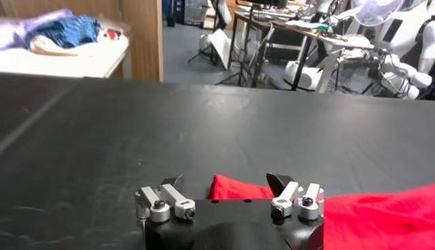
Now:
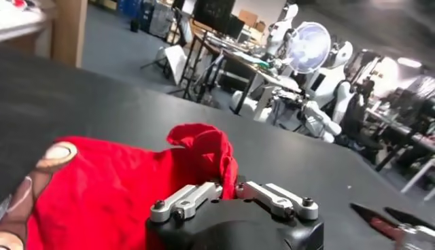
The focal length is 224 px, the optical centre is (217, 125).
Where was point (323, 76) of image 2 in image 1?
[399, 21]
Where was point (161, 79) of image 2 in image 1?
[210, 68]
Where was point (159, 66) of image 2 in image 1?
[205, 55]
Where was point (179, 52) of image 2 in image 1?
[221, 36]
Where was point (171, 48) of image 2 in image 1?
[214, 34]
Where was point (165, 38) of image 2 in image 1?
[201, 24]
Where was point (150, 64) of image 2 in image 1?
[197, 55]
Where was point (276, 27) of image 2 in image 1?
out of view
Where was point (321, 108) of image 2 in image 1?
[402, 59]
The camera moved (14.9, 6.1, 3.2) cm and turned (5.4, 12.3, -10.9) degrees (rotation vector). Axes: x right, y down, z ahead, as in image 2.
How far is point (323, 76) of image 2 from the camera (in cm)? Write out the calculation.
In image 1: (399, 21)
Lens distortion: small
Corrected for the turn = (399, 21) rotated by (-5.4, -12.3, 10.9) degrees = (338, 83)
Parallax in x = 338 - 323 = 15 px
Pixels from centre = 338 - 217 = 121 px
Depth = (focal length * move right - pixels from centre * move ahead) / parallax = (224 * 14.9 - 121 * 3.2) / 15 = (3337.6 - 387.2) / 15 = 2950.4 / 15 = 196.7 cm
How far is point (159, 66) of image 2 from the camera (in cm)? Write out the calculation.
In image 1: (205, 55)
Lens distortion: small
Corrected for the turn = (205, 55) rotated by (-5.4, -12.3, 10.9) degrees = (168, 70)
Parallax in x = 168 - 159 = 9 px, too small to triangulate
Depth ≈ 368.1 cm
